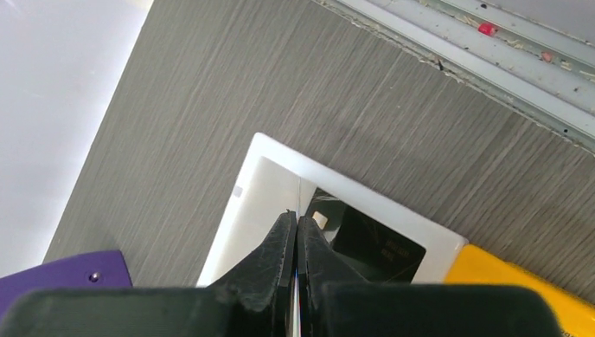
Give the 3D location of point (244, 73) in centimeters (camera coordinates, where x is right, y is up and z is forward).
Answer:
(-4.7, 8.4, 33.7)

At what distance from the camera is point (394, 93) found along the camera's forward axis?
247 millimetres

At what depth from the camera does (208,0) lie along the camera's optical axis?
38.0 centimetres

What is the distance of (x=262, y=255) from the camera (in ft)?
0.329

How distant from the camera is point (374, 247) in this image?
0.221m

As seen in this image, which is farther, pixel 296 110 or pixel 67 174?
pixel 67 174

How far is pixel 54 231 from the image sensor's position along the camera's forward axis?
551mm

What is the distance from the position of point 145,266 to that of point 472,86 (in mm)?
352

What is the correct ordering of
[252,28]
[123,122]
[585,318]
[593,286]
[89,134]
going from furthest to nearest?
[89,134], [123,122], [252,28], [593,286], [585,318]

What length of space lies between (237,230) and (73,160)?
41.2 centimetres

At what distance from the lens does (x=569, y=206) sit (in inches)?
7.18

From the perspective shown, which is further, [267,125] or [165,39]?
[165,39]

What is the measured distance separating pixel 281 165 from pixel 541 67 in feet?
0.590

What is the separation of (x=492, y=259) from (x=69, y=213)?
0.548 m

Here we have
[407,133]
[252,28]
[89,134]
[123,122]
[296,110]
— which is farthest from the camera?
[89,134]

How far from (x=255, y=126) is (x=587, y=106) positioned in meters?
0.231

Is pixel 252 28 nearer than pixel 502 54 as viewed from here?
No

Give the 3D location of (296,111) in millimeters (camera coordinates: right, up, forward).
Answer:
(-1, 45, 296)

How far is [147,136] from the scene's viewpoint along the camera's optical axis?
0.419 meters

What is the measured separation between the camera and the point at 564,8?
0.709 ft

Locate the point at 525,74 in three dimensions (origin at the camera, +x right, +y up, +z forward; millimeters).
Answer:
(147, 60, 239)

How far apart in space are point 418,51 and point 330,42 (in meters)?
0.070

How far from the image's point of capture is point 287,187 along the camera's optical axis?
22.0 centimetres
